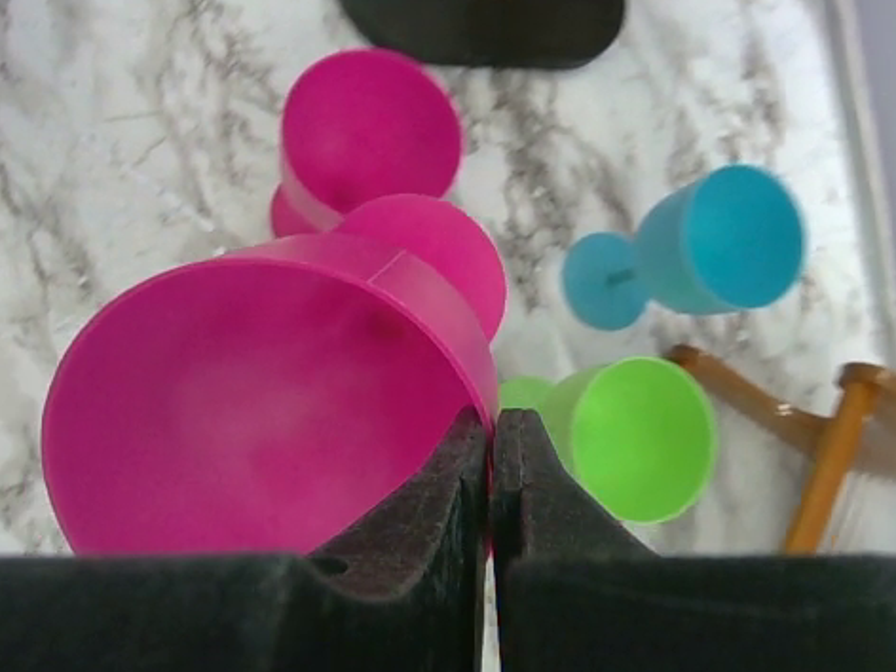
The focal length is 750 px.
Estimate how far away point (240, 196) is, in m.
0.473
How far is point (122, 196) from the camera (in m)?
0.448
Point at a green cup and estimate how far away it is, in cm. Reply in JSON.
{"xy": [631, 428], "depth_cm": 44.0}
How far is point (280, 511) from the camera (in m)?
0.178
